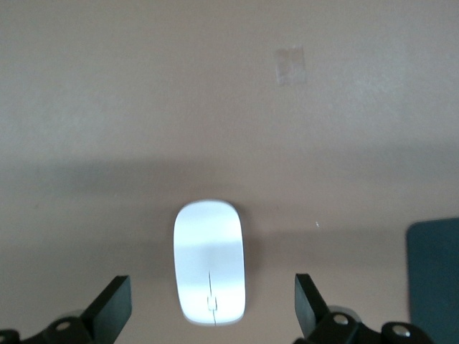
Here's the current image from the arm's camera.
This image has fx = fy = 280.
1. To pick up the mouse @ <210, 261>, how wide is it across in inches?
2.3 in
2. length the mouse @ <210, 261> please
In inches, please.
4.4 in
